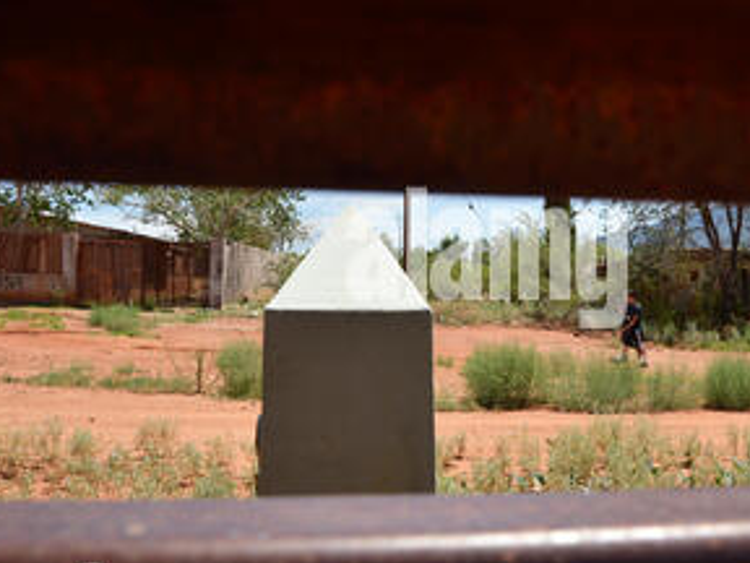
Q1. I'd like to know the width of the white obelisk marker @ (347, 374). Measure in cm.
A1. My estimate is 71.5 centimetres.

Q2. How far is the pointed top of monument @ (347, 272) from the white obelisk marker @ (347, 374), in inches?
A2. Around 22.8 inches, point to point.

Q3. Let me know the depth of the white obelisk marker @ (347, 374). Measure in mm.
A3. The white obelisk marker @ (347, 374) sits about 4336 millimetres away.

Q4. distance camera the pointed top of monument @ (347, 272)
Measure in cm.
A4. It's roughly 469.8 centimetres from the lens.

